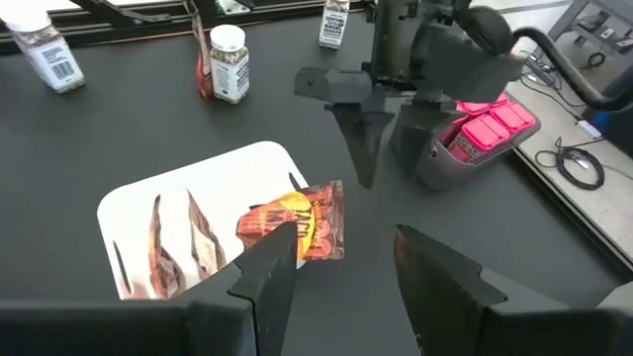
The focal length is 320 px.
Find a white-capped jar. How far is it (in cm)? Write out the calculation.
Position in the image: (229, 50)
Edges: (229, 25), (229, 102)
Apparent span = 102 - 25 = 77 px
Actual span ≈ 11.0 cm
Depth = focal length · actual span / apparent span = 320 · 11.0 / 77 = 45.7 cm
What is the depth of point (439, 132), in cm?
29.5
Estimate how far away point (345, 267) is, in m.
0.390
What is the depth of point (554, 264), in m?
0.443
